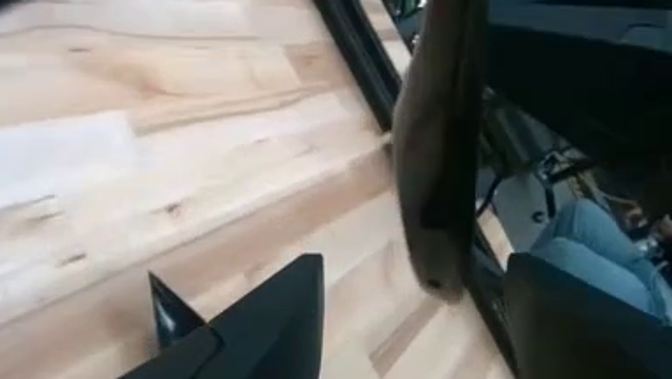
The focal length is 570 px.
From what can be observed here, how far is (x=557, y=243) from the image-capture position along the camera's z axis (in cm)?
208.5

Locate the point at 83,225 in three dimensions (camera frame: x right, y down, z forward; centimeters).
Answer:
(-14.4, 2.1, 33.3)

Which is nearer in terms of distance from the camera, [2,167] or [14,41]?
[2,167]

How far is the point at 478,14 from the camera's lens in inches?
4.15

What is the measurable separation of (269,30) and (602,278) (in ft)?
5.755

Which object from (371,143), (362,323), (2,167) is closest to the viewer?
(2,167)

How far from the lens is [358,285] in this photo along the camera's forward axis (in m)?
0.504

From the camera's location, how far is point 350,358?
452 millimetres

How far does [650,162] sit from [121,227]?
296 mm

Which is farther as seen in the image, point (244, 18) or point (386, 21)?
point (386, 21)

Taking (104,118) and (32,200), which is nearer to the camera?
(32,200)

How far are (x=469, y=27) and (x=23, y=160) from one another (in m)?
0.295

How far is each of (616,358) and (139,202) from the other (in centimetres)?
34.1

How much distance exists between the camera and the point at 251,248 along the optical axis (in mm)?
425

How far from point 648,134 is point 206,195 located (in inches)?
12.66

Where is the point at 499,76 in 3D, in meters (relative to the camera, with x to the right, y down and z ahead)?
(0.043, -0.029, 0.146)

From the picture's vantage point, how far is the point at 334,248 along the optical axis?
19.68 inches

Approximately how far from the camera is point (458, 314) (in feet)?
2.011

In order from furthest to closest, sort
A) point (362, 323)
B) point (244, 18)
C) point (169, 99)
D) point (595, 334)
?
point (244, 18), point (362, 323), point (169, 99), point (595, 334)

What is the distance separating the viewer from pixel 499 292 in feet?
2.108

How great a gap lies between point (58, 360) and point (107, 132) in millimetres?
147

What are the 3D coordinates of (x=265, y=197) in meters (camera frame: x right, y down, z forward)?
(-0.056, 0.006, 0.461)

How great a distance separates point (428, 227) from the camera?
0.401ft
